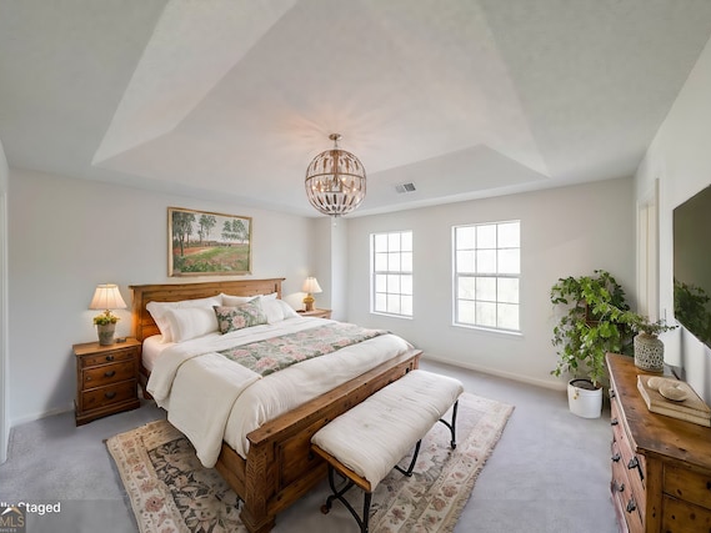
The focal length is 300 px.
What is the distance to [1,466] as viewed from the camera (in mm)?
2035

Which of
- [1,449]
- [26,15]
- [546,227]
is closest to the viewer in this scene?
[26,15]

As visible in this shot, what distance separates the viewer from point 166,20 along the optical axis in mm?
1238

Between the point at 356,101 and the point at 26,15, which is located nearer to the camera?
the point at 26,15

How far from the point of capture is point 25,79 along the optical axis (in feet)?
4.62

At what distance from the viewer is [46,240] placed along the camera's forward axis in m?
2.76

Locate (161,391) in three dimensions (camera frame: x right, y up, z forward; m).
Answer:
(-1.57, -1.01, 2.35)

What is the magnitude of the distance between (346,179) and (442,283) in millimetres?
2755

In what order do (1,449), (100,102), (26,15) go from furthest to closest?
(1,449) > (100,102) > (26,15)

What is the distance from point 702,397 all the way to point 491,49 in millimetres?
1988

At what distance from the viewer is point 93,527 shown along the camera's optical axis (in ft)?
5.34

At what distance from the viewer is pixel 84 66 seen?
138cm

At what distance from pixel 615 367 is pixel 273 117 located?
115 inches

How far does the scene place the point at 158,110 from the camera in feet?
6.89

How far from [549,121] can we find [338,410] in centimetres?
248

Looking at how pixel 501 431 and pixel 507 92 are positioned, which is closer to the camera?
pixel 507 92

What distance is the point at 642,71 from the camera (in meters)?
1.55

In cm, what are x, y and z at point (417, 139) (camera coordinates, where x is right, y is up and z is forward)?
(57, 117, 274)

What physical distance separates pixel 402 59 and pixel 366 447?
7.26 ft

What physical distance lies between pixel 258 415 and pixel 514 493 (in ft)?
5.70

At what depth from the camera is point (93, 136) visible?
2074 mm

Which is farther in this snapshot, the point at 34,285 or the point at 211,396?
the point at 34,285

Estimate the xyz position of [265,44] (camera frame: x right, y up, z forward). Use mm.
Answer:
(-498, 1223, 1616)
